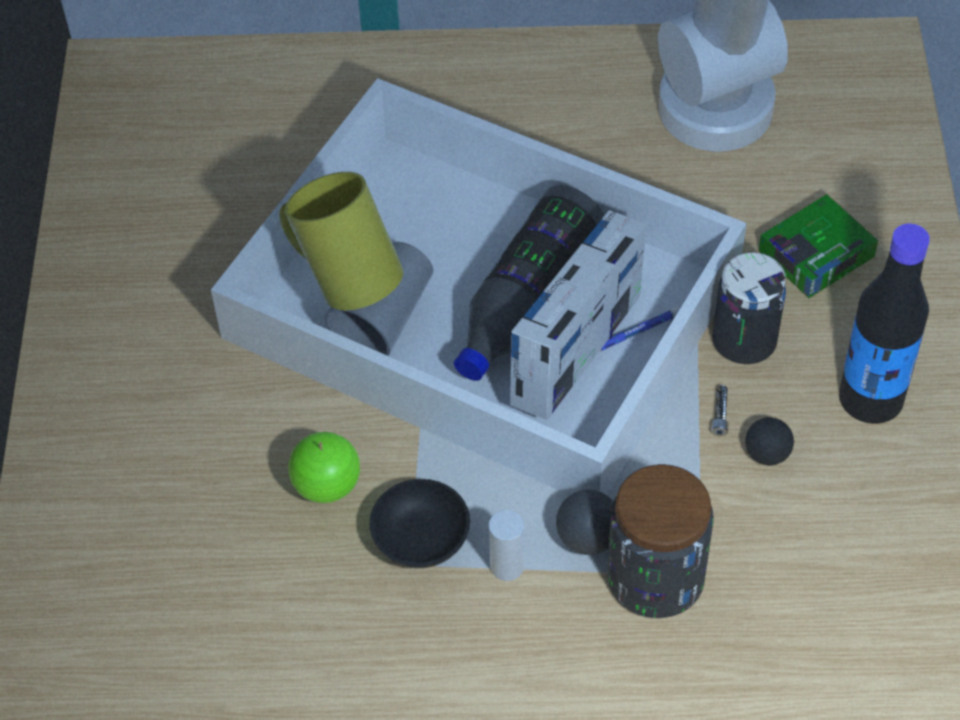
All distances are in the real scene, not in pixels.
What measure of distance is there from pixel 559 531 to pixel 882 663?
11.51 inches

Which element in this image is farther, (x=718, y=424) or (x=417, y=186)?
(x=417, y=186)

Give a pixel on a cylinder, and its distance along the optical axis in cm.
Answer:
[506, 545], 162.8 cm

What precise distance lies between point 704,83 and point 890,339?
14.04 inches

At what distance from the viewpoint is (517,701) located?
63.43 inches

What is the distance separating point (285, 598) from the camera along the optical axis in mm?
1673

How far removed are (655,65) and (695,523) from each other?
0.644 meters

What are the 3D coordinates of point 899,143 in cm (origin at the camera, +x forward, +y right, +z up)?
(196.0, 42.4, 21.9)

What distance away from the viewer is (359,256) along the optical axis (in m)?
1.724

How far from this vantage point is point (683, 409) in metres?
1.777

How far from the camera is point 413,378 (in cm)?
171.3

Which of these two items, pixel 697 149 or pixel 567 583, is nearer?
pixel 567 583

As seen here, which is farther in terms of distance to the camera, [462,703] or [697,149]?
[697,149]

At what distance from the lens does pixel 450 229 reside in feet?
6.246

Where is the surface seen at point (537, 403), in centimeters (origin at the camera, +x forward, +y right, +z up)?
(172.3, 5.1, -3.9)

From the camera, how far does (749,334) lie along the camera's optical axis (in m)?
1.760

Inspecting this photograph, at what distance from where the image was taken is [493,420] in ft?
5.561

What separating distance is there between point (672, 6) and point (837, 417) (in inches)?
70.28
